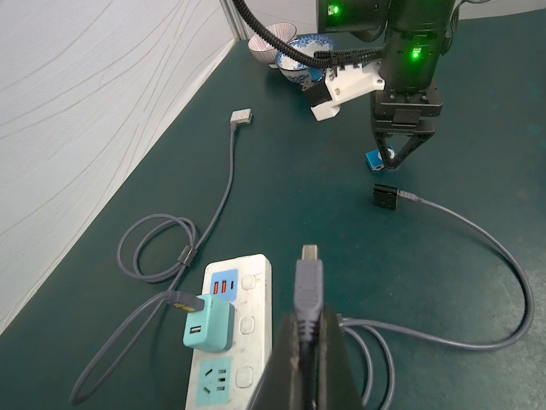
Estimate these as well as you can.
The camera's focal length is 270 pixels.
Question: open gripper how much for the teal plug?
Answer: 2 in.

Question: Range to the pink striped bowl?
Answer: 23 in.

